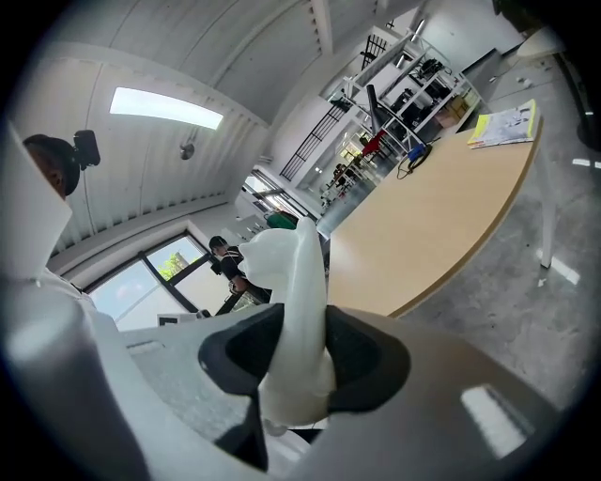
How much is the distance from the surface at <267, 221> to the surface at <295, 169>?
Options: 5.99 metres | 3.57 metres
Answer: 3.57 metres
How much is the distance from the surface at <202, 213> to the surface at <417, 264>?
Options: 2.97 metres | 1.71 metres | 5.16 metres | 8.96 metres
Answer: 2.97 metres
How much is the distance from the surface at <209, 186> to the surface at <212, 310>?
Options: 1.37 metres | 2.17 metres
Answer: 2.17 metres
